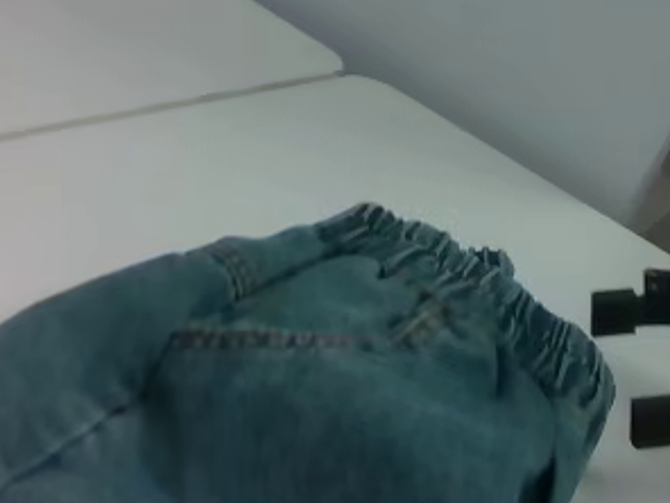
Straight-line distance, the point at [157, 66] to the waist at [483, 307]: 28.1 cm.
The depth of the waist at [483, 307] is 54.0 cm.
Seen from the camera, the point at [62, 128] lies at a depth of 63.0 cm.
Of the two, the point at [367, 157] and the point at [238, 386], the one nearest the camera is the point at [238, 386].
